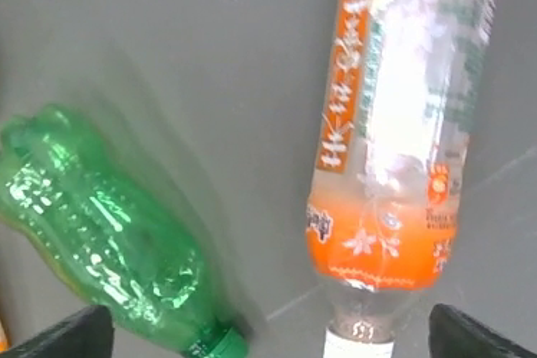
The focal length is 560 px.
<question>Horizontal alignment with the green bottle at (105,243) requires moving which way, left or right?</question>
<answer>left</answer>
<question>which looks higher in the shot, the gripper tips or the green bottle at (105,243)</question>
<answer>the green bottle at (105,243)</answer>
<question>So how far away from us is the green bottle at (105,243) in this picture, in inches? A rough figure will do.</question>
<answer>about 10 inches</answer>
